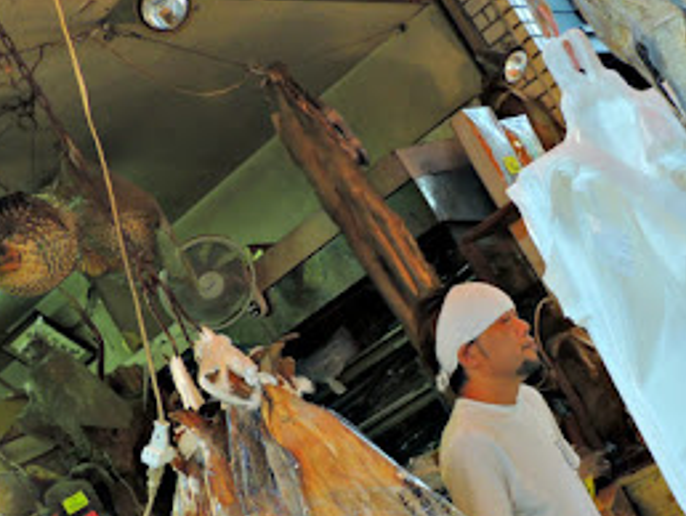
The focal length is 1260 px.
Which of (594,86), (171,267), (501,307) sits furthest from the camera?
(171,267)

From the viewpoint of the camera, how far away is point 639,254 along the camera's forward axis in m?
1.87

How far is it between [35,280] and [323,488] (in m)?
1.36

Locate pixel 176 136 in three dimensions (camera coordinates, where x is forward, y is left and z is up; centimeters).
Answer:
(713, 91, 66)

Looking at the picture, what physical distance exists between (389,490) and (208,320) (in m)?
2.25

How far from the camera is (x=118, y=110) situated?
6.47 m

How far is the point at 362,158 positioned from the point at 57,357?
155cm

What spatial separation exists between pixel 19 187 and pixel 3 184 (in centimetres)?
39

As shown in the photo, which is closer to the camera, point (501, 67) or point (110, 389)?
point (110, 389)

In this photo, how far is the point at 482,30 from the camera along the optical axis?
22.0ft

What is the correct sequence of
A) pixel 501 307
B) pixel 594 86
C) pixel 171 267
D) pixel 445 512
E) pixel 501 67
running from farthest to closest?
1. pixel 501 67
2. pixel 171 267
3. pixel 501 307
4. pixel 445 512
5. pixel 594 86

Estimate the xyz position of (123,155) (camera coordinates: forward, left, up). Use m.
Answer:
(7.04, 1.19, 0.55)

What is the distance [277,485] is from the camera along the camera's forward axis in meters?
3.18

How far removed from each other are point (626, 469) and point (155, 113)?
3.10 metres

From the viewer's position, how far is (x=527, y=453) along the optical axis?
12.4 ft

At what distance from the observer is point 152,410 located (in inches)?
209

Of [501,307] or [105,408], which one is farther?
[105,408]

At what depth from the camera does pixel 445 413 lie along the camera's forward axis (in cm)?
565

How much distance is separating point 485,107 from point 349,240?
3.79ft

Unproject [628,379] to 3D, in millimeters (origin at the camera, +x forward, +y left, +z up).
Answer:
(1916, -442, -186)

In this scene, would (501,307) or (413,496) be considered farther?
(501,307)

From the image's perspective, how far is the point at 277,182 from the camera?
7.98 meters

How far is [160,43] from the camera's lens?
5.95 m
